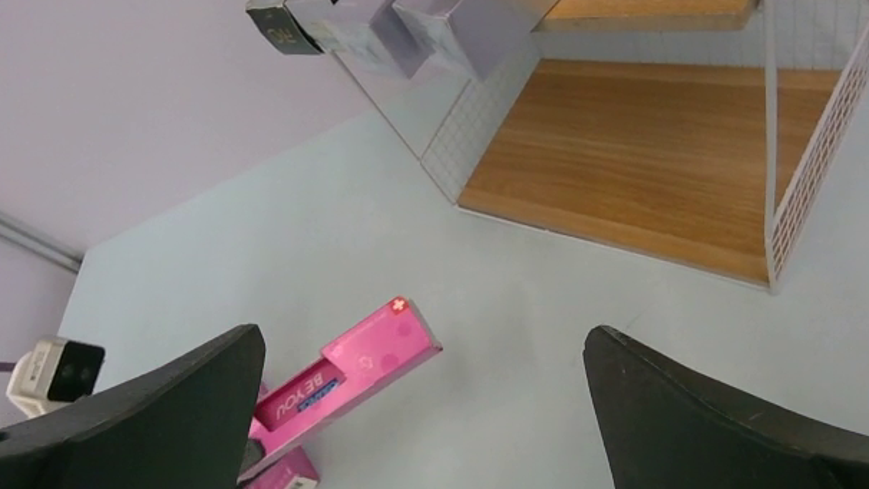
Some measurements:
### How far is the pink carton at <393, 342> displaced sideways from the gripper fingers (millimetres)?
left: 19

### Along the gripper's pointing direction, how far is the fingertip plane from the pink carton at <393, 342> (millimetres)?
101

